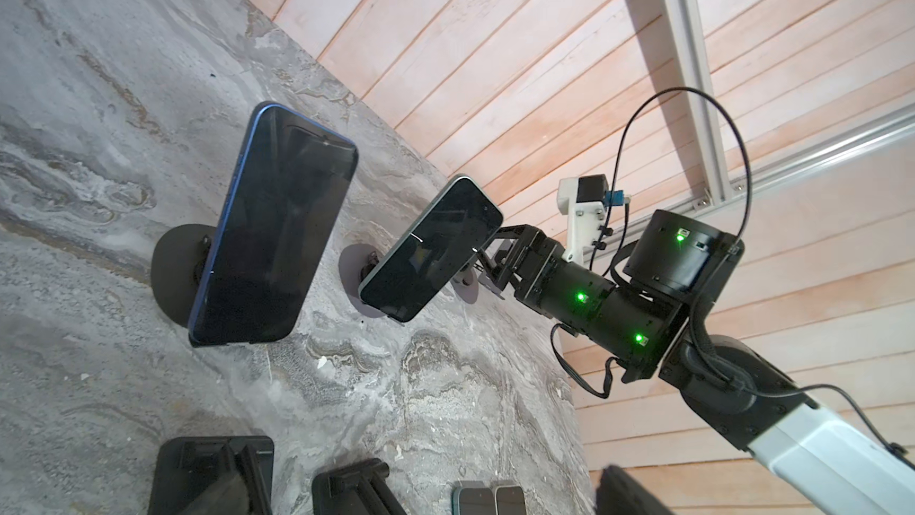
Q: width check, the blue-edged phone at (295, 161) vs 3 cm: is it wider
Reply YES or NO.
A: YES.
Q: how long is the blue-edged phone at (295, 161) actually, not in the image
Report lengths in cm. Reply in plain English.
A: Judging from the image, the blue-edged phone at (295, 161) is about 14.0 cm long.
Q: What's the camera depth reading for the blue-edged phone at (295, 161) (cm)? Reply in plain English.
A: The camera is separated from the blue-edged phone at (295, 161) by 20.5 cm.
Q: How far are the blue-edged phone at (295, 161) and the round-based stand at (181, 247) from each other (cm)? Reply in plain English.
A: The distance of the blue-edged phone at (295, 161) from the round-based stand at (181, 247) is about 12.3 cm.
